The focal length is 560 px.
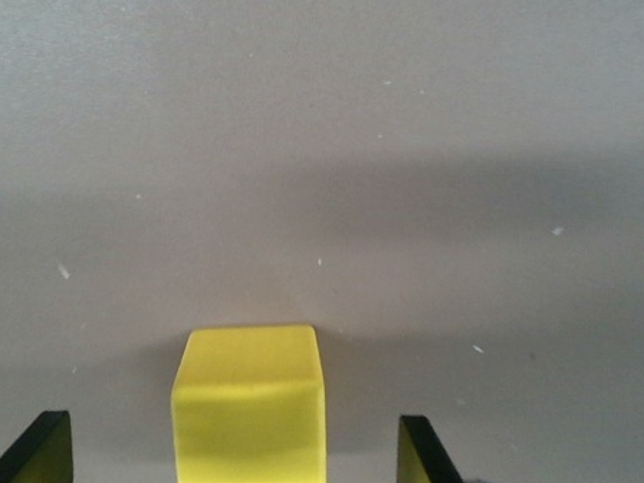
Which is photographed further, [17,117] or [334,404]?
[334,404]

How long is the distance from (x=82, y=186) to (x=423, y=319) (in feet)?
0.469

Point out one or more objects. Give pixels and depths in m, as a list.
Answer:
- block [249,431]: 0.181 m

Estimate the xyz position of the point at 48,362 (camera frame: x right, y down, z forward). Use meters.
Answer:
(-0.113, 0.050, 0.222)

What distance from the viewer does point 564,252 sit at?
0.223 metres

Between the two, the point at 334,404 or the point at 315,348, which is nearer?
the point at 315,348

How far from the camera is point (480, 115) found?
20.7 cm

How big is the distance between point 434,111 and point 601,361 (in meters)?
0.125

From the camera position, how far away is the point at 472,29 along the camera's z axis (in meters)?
0.199

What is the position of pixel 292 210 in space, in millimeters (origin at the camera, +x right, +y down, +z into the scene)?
(-11, -12, 212)

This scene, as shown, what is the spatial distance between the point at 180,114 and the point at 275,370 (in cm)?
9.8

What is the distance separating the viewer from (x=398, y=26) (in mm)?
197

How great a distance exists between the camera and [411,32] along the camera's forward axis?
198 mm

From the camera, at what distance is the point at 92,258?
0.695 ft

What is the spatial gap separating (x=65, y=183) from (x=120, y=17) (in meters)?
0.064

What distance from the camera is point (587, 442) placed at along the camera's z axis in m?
0.246

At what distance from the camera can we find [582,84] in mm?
207

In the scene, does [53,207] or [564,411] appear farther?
[564,411]
